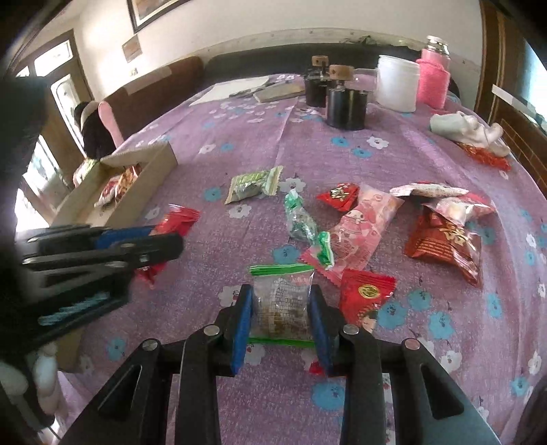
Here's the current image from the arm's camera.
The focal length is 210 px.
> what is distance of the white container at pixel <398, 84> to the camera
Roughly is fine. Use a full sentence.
In this image, the depth of the white container at pixel <398, 84> is roughly 26 centimetres.
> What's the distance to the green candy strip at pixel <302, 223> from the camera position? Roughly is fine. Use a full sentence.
The picture puts the green candy strip at pixel <302, 223> at a depth of 15 centimetres.
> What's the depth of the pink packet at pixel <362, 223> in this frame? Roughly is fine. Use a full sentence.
The depth of the pink packet at pixel <362, 223> is 14 centimetres.
